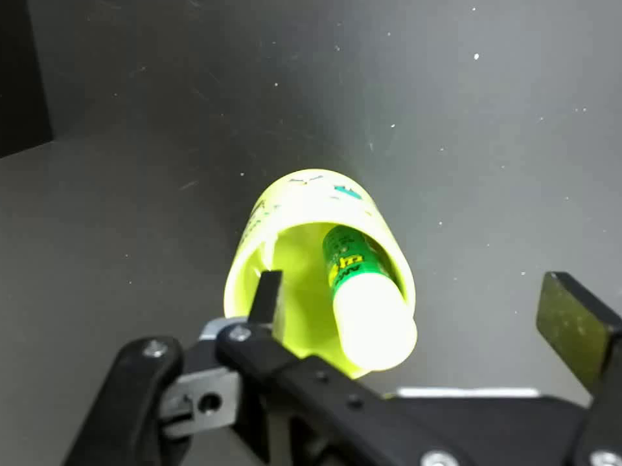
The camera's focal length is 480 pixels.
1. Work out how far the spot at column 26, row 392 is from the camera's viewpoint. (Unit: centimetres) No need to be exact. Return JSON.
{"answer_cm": 34}
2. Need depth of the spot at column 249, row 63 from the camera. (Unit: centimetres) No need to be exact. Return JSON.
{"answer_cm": 27}
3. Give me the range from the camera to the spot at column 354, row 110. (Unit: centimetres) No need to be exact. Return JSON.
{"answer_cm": 28}
